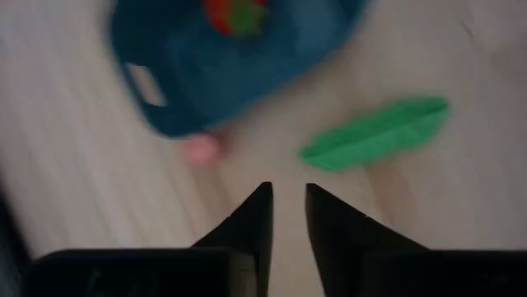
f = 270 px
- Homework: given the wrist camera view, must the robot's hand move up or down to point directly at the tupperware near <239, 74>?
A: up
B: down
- A: up
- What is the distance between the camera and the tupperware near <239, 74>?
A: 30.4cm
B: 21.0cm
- B: 21.0cm
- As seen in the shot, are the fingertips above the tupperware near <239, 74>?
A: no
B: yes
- A: no
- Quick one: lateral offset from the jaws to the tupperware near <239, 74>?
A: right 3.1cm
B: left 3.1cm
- B: left 3.1cm
